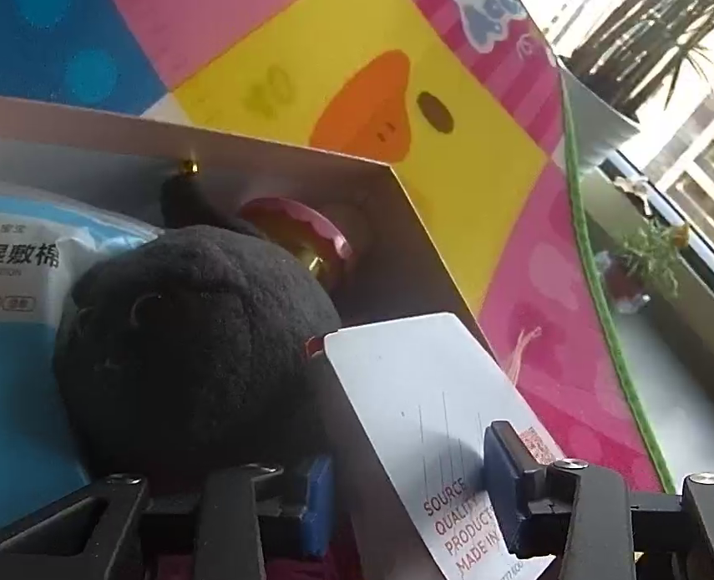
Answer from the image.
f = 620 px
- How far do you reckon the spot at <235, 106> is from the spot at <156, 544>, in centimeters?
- ~24.8 centimeters
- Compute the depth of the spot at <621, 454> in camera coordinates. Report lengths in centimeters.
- ~31.5 centimeters
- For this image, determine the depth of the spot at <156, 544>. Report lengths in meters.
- ~0.086 meters
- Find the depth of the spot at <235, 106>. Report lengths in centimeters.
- ~29.6 centimeters
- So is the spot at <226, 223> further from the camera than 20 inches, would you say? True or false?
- False
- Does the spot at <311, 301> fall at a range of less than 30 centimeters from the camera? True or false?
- True
